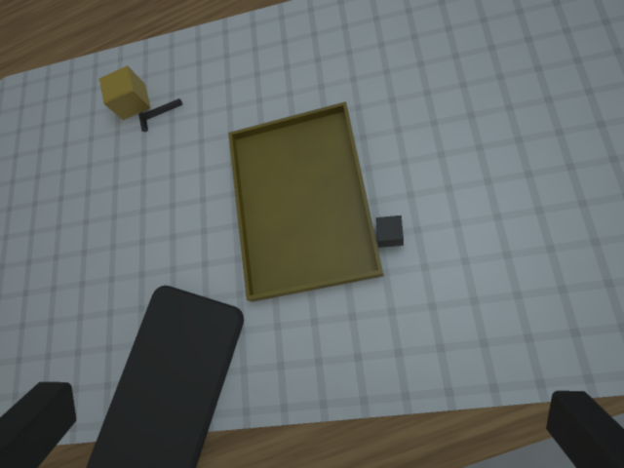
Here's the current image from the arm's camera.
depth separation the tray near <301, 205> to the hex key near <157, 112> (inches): 2
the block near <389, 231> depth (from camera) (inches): 11
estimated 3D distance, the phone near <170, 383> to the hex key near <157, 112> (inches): 9
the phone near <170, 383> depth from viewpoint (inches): 12
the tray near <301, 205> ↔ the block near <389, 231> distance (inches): 3
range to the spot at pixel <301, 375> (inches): 11
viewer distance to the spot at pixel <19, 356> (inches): 13
